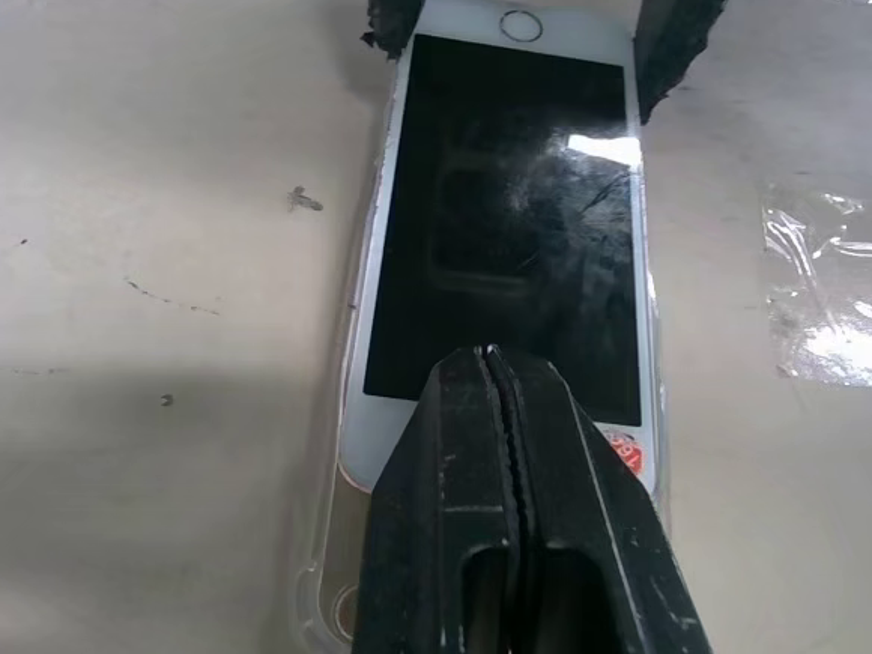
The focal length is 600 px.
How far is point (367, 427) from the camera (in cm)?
10.1
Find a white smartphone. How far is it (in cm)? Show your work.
Pixel: (507, 230)
Edge pixels: (366, 240), (644, 243)
Apparent size = sqrt((644 - 366)**2 + (243 - 240)**2) = 278 px
True size ~ 5.6 cm
Depth = focal length * true size / apparent size = 600 * 5.6 / 278 = 12.1 cm
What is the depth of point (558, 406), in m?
0.074
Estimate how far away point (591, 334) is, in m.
0.111
